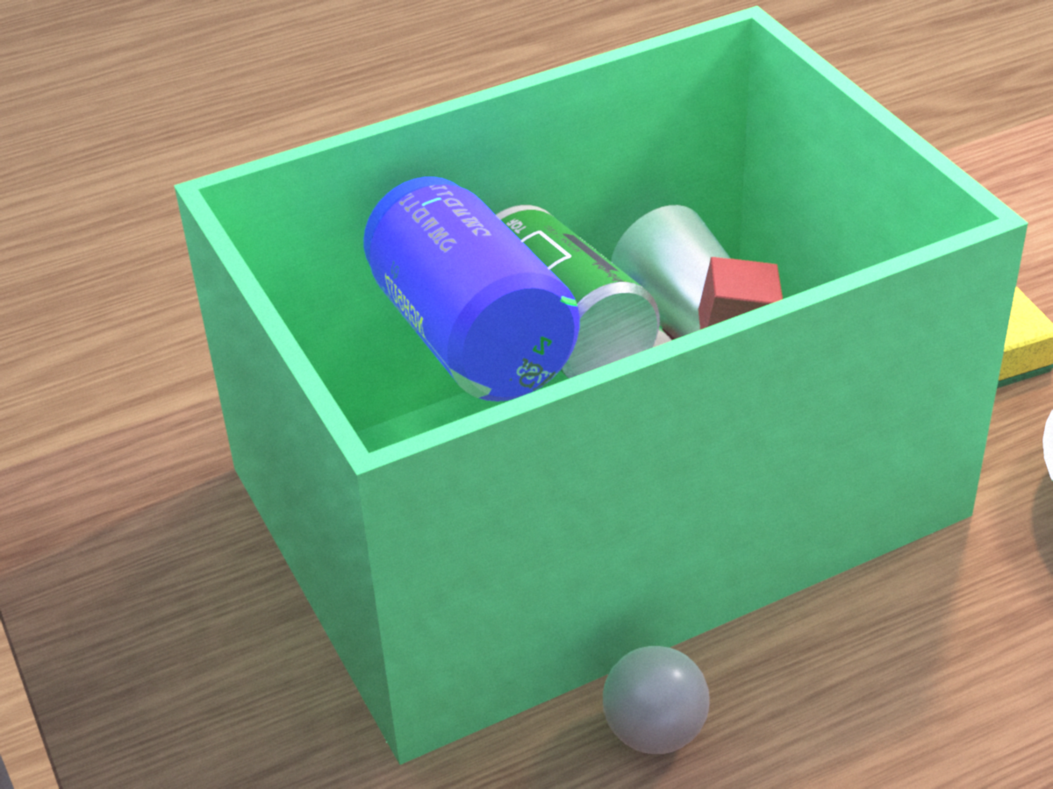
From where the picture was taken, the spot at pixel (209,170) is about 107 in away.
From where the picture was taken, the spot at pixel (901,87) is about 110 in away.
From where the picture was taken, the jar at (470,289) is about 35 in away.
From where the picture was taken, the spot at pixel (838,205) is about 42 in away.
